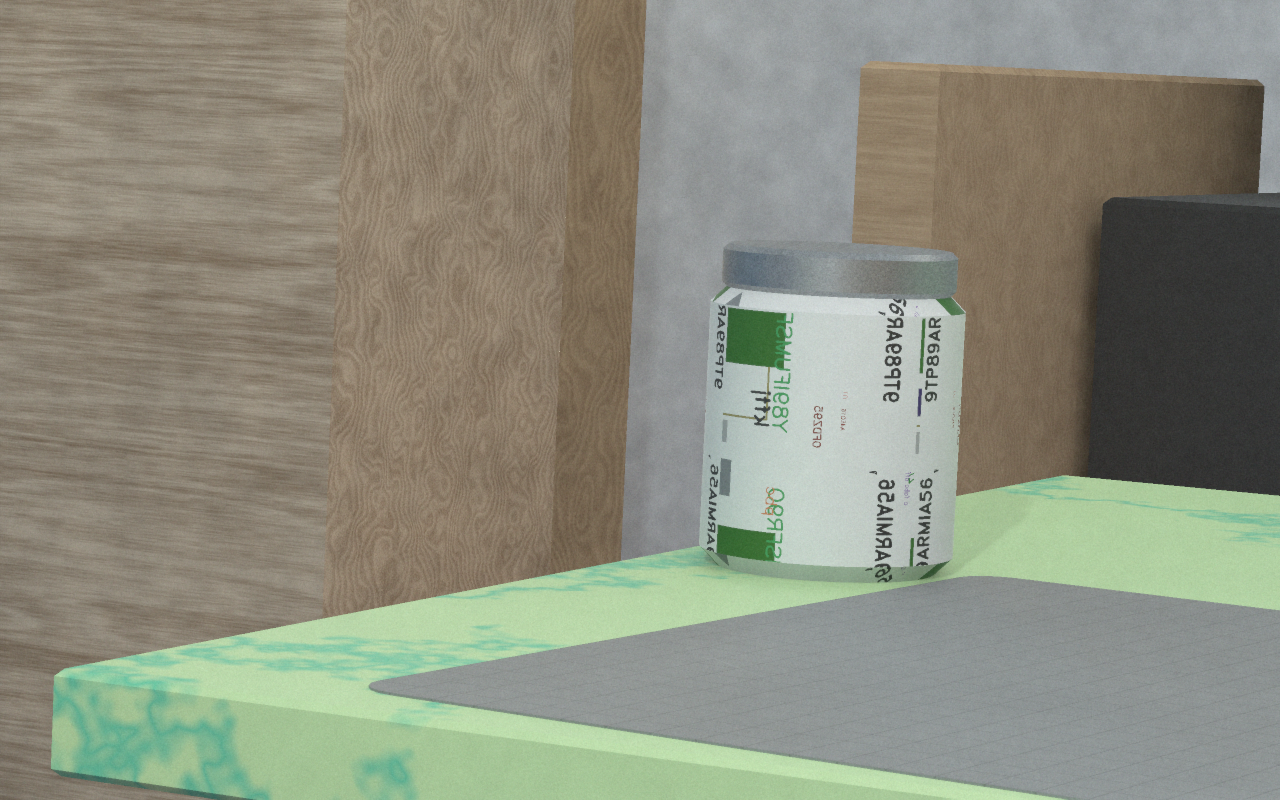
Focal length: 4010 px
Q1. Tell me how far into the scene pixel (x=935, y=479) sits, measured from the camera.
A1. roughly 4.4 feet

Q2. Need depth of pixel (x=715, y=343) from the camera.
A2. roughly 4.4 feet

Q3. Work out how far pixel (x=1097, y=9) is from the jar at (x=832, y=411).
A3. roughly 9.0 feet

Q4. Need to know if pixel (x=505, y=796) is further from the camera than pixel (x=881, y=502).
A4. no

